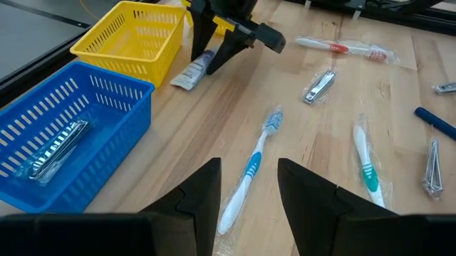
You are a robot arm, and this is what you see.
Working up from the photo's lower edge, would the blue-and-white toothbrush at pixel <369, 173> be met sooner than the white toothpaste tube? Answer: Yes.
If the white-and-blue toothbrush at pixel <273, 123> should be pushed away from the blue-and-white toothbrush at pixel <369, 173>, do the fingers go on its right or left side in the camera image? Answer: Right.
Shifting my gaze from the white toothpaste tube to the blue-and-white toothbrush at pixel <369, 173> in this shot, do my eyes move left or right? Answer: Right.
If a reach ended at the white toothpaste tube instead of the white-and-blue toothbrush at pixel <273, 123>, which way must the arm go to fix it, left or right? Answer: Right.
